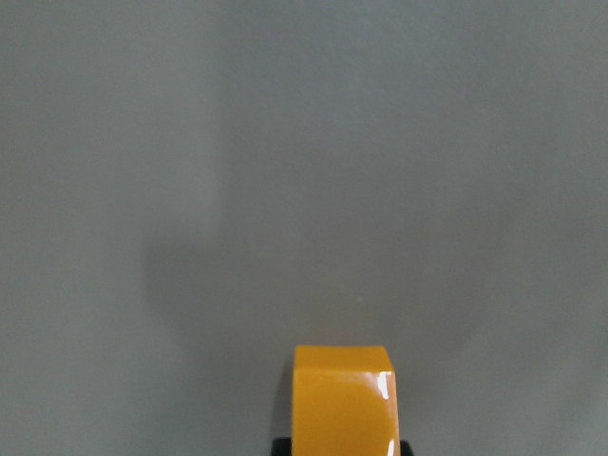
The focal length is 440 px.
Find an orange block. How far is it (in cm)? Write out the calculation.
Pixel: (345, 391)
Endpoints: (293, 400), (396, 400)
Apparent size = 396 - 293 = 103 px
Real size ≈ 3.1 cm
Depth = focal length * real size / apparent size = 440 * 3.1 / 103 = 13.2 cm
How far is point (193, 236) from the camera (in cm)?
16.5
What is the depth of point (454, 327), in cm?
17.1
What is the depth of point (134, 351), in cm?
17.1
